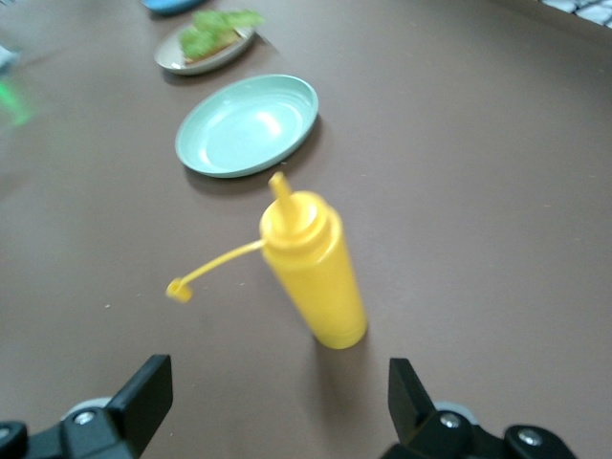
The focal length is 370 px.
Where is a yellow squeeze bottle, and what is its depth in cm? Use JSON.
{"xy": [304, 251], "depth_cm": 19.6}
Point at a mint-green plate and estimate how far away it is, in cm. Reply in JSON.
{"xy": [253, 121], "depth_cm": 52.0}
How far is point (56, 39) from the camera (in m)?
1.005
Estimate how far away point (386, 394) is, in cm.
27.6
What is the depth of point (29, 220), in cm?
53.0
